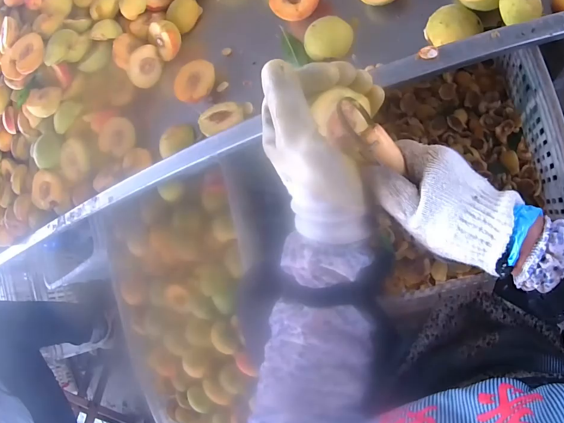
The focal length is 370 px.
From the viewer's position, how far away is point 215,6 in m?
0.43

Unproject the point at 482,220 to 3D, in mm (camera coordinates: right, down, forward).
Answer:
(129, 7, 213)

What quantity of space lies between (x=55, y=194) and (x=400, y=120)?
589mm

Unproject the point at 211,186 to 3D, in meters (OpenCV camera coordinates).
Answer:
(-0.115, -0.039, 0.583)

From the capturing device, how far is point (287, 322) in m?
0.28

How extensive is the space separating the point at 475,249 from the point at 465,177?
2.04 inches

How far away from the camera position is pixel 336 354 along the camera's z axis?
10.88 inches

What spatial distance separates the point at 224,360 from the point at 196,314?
0.09 meters

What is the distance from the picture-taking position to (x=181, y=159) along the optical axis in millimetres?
383

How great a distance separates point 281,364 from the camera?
282 mm

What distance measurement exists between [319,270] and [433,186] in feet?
0.32

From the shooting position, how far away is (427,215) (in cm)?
23.3

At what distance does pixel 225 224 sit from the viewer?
0.57 metres

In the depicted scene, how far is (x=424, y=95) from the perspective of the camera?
0.59m

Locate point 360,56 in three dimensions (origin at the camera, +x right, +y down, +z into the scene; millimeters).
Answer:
(76, -158, 345)

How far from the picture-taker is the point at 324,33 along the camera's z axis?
34.0 centimetres
